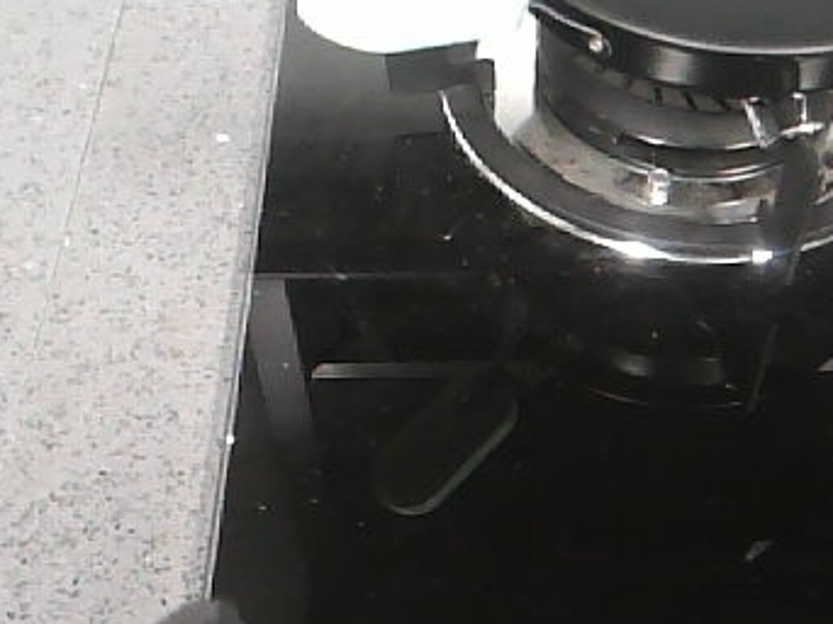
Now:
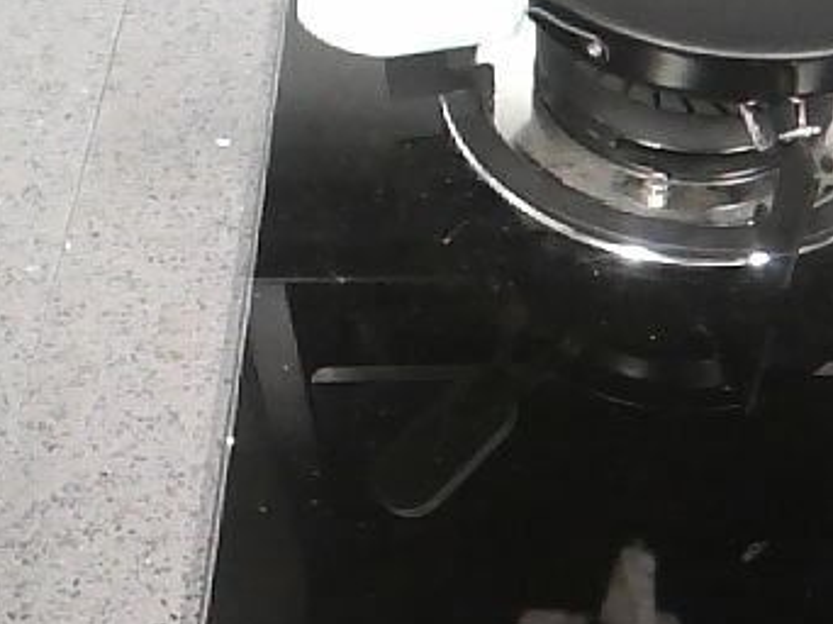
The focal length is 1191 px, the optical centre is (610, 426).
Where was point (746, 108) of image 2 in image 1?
[748, 104]
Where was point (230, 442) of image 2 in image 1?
[229, 440]
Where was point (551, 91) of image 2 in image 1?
[553, 87]
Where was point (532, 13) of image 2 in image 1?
[533, 8]
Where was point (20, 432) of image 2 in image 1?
[19, 430]
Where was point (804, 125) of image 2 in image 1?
[807, 121]
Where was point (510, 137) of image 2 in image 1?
[511, 134]
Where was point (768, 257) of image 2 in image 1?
[770, 254]
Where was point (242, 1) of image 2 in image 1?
out of view
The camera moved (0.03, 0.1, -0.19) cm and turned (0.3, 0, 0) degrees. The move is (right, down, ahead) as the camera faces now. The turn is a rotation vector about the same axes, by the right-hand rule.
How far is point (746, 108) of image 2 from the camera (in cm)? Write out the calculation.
Match in image 1: (748, 104)
Lens distortion: small
Without the rotation = (748, 104) rotated by (-0.3, 0, 0) degrees = (748, 111)
Disparity in y = 111 - 108 = 3 px, too small to triangulate
Depth by eye ≈ 36.1 cm
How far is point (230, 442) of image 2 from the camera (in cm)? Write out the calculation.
Match in image 1: (229, 440)
Lens distortion: small
Without the rotation = (229, 440) rotated by (-0.3, 0, 0) degrees = (229, 446)
Disparity in y = 446 - 442 = 4 px, too small to triangulate
Depth by eye ≈ 34.4 cm
